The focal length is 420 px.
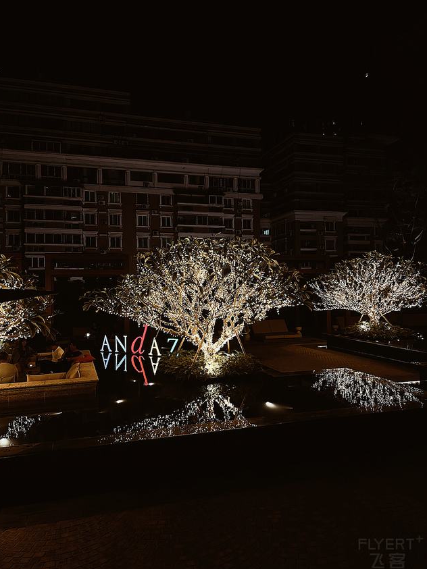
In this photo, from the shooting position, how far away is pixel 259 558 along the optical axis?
3.38 meters

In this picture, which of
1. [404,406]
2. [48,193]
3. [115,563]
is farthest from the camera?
[48,193]

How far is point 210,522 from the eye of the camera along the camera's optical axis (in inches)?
154

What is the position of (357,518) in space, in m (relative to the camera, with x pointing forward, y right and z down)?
(3.94, 1.36, 2.20)

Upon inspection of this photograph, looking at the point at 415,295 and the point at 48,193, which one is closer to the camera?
the point at 415,295

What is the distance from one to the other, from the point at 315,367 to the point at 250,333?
5.77m

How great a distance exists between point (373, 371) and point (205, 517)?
7.68 m

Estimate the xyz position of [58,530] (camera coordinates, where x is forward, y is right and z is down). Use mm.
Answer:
(3817, -1420, 2253)

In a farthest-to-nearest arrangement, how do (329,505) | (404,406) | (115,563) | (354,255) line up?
1. (354,255)
2. (404,406)
3. (329,505)
4. (115,563)

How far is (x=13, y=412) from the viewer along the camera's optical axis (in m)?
6.68

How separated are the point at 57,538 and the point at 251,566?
1726 mm

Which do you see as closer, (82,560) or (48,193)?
(82,560)

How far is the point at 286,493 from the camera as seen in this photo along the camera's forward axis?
4.42m

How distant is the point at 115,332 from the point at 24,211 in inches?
592

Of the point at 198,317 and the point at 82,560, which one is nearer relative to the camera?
the point at 82,560

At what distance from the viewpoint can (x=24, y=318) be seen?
24.6ft

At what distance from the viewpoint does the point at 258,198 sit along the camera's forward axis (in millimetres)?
32423

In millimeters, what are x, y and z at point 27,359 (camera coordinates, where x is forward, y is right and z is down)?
(10088, -4508, 1816)

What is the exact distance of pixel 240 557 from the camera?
11.1 feet

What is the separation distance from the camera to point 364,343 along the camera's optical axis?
498 inches

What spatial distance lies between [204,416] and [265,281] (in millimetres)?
3691

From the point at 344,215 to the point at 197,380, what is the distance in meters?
31.1

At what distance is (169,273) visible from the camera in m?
8.78
